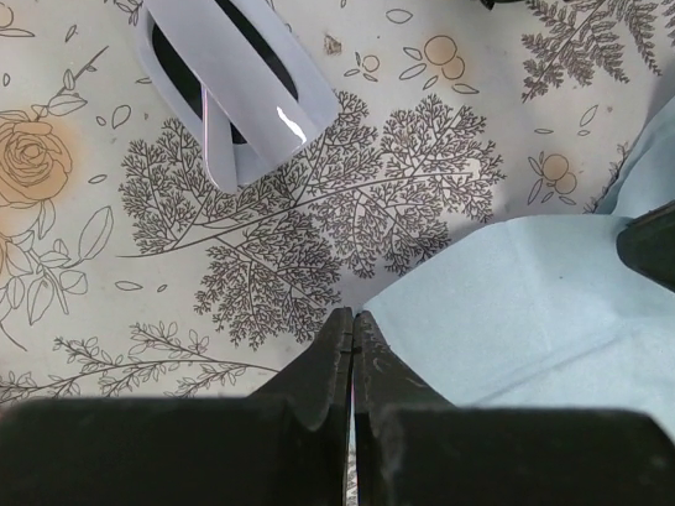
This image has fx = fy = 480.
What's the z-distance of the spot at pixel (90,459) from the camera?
1.3 in.
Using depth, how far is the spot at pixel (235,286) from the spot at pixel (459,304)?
The distance is about 3.2 in.
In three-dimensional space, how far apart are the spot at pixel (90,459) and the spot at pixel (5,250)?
The distance is about 6.5 in.
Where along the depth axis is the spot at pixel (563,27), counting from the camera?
Close to 6.5 in.
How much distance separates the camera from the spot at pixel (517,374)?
Approximately 7.3 in.
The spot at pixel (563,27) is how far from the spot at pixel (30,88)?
I get 7.1 in.
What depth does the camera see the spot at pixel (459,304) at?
About 6.9 in.
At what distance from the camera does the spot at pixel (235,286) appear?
About 6.8 in.
